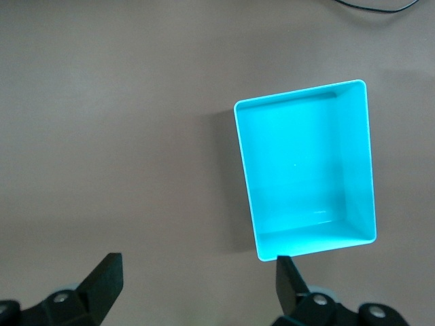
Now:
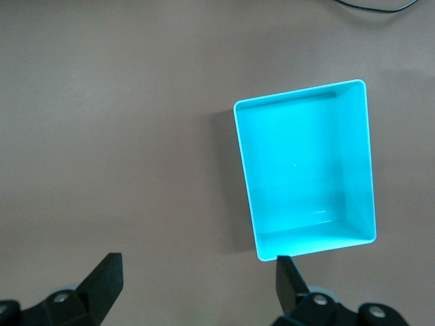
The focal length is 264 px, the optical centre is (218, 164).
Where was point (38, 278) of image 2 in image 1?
[38, 278]
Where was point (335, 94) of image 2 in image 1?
[335, 94]
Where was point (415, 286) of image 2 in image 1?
[415, 287]
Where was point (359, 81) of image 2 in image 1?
[360, 81]
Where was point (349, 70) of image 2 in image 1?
[349, 70]
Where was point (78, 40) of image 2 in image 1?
[78, 40]
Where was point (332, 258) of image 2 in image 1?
[332, 258]
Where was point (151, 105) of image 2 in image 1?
[152, 105]
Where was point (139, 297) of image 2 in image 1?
[139, 297]
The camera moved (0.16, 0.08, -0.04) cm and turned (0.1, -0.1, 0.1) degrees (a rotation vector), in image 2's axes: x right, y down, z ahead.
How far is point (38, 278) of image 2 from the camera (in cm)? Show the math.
In image 1: (38, 278)
Lens distortion: small
Corrected for the turn = (38, 278) rotated by (-0.1, 0.1, -0.1) degrees = (39, 279)
Shift in x = 39 − 38 = 1 px, too small to triangulate
Depth ≈ 63.1 cm
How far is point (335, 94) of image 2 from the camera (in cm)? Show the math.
In image 1: (335, 94)
Lens distortion: small
Corrected for the turn = (335, 94) rotated by (-0.1, 0.1, -0.1) degrees = (335, 94)
Shift in x = 335 − 335 = 0 px, too small to triangulate
Depth ≈ 56.3 cm
